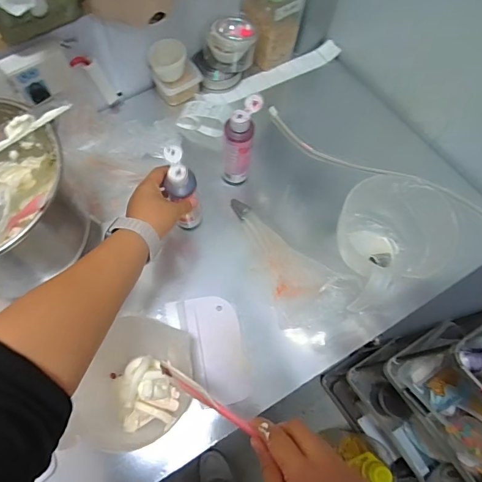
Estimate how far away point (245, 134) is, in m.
0.572
